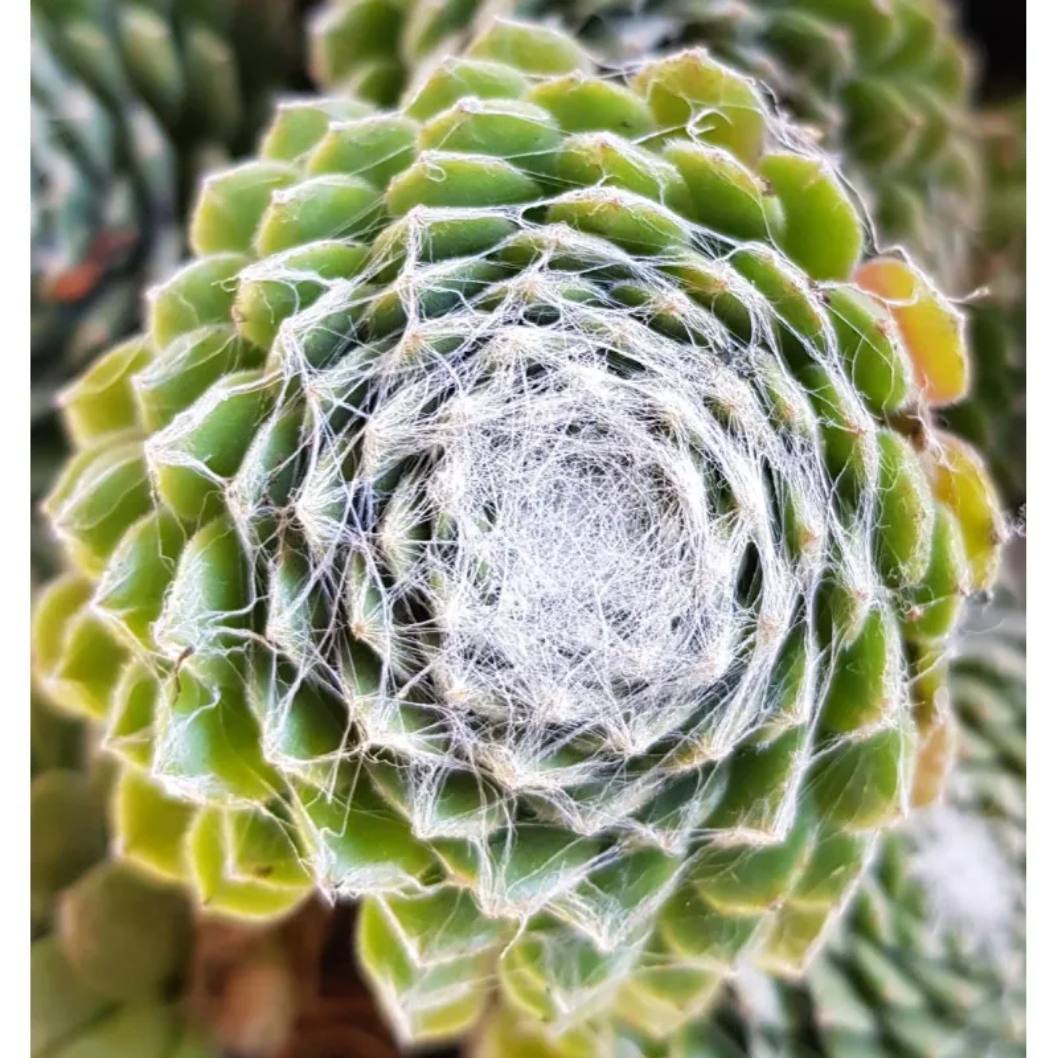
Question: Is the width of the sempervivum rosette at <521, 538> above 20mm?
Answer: yes

